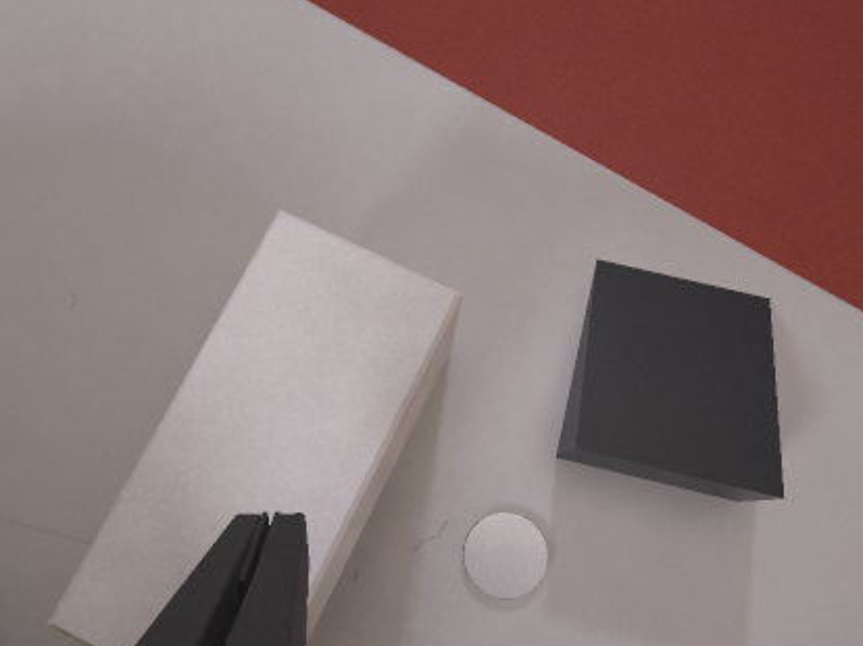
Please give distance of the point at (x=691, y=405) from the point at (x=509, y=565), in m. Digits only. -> 0.057
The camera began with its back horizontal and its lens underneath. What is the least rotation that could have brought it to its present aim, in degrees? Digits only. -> 15
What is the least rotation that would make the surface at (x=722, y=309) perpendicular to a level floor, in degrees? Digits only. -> 67
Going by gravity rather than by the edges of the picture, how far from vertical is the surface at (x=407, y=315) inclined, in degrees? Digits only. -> 90
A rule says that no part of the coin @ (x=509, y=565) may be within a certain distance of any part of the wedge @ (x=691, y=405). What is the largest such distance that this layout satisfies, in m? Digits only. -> 0.017
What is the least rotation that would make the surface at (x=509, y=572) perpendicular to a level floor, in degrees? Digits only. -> 90
